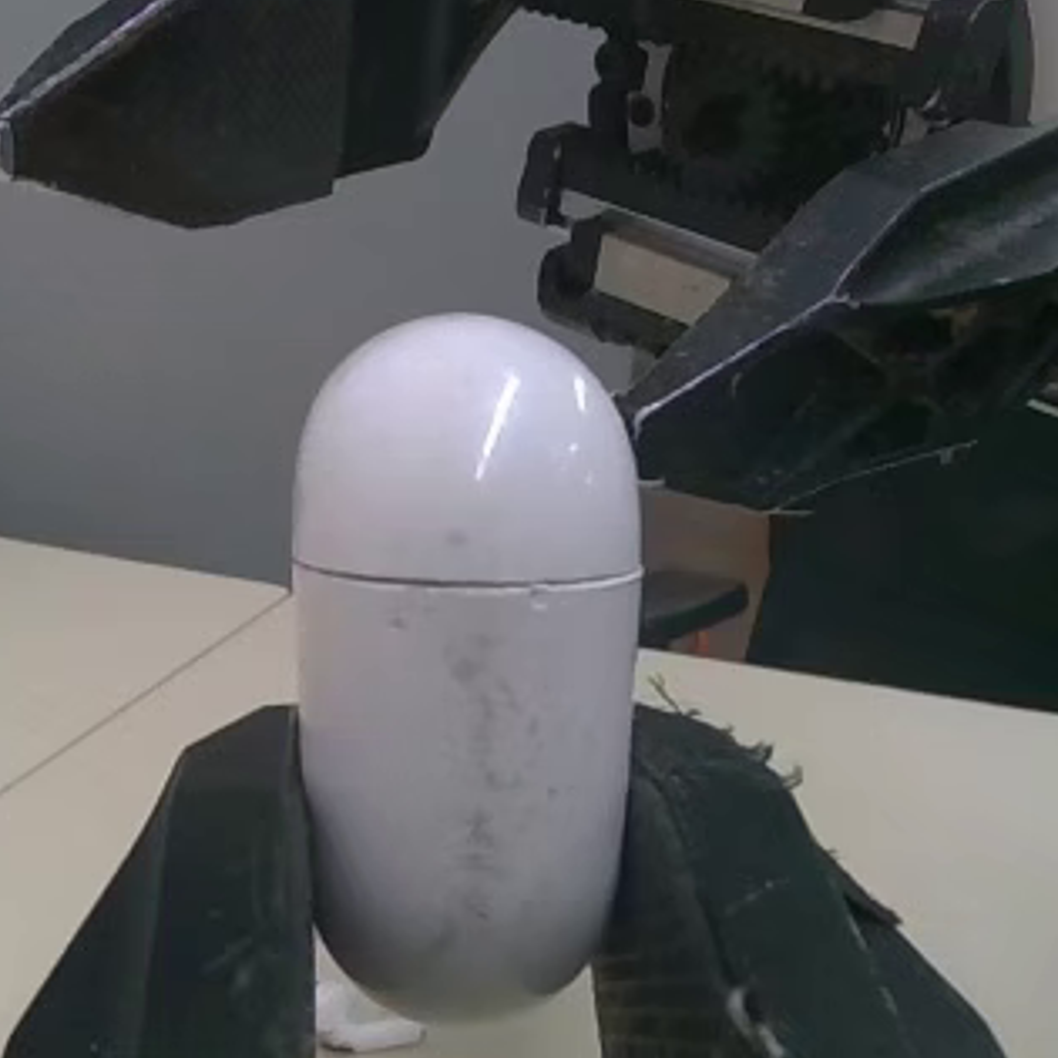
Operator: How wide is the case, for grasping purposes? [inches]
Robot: Roughly 0.8 in
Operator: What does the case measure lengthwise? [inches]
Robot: Roughly 1.7 in
